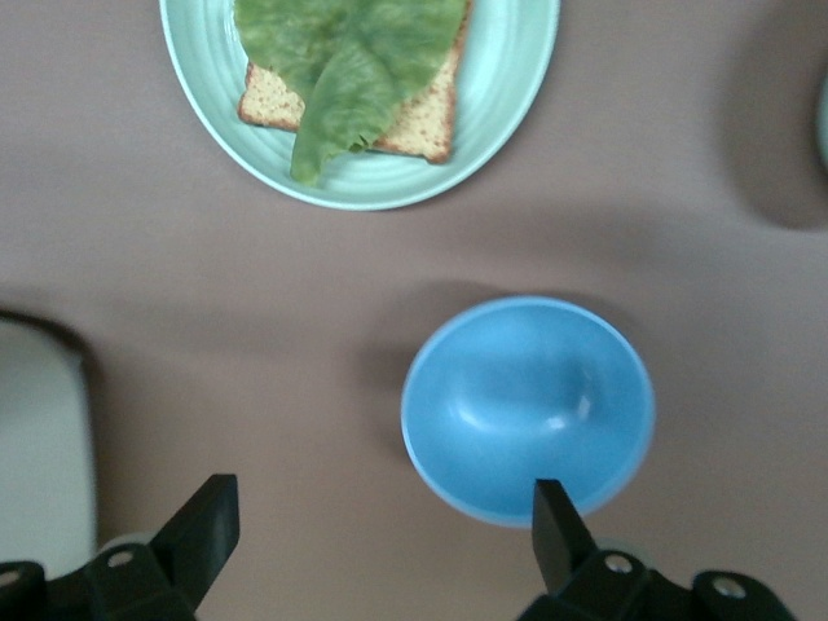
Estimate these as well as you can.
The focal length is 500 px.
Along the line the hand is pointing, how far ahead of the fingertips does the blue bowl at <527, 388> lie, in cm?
roughly 15.7 cm
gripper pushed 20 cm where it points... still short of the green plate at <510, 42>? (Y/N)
N
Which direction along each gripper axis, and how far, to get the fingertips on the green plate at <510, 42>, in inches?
2.3 in to the right, 7.8 in up, 4.7 in forward
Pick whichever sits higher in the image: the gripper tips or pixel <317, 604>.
the gripper tips
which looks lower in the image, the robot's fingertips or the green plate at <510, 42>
the robot's fingertips
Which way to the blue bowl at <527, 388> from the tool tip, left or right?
right
